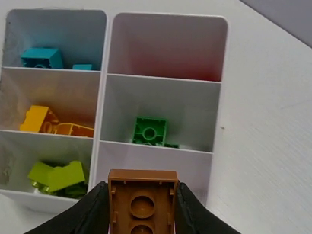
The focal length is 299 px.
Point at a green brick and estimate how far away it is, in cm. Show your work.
Location: (150, 129)
Endpoints: (134, 129), (165, 133)
Apparent size = √((165 − 134)² + (133 − 129)²) = 31 px
Physical size ≈ 3.1 cm
Depth = focal length × physical size / apparent size = 299 × 3.1 / 31 = 29.9 cm
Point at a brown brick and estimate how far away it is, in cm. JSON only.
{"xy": [142, 229], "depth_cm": 14.7}
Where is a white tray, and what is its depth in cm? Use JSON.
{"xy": [109, 45], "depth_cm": 24.2}
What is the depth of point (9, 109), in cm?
27.4
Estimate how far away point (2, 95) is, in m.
0.264
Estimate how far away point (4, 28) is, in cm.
25.9
